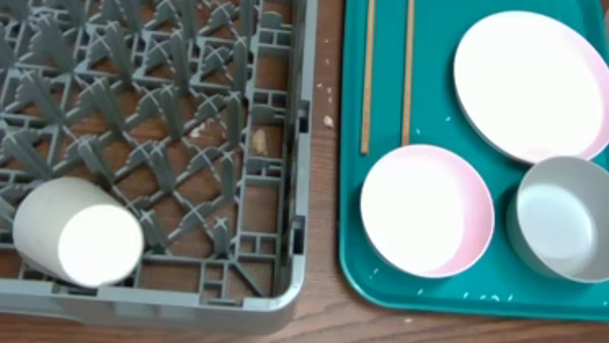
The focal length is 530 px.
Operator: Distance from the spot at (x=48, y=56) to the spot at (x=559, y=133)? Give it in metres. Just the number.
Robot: 0.510
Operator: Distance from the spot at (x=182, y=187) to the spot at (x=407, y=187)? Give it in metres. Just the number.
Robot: 0.203
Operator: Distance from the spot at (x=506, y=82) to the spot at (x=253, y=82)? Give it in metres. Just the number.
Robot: 0.270
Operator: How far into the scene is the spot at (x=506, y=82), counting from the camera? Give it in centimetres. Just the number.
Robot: 56.4
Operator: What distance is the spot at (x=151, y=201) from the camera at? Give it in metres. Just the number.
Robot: 0.459
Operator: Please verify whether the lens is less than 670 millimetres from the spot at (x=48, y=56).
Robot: Yes.
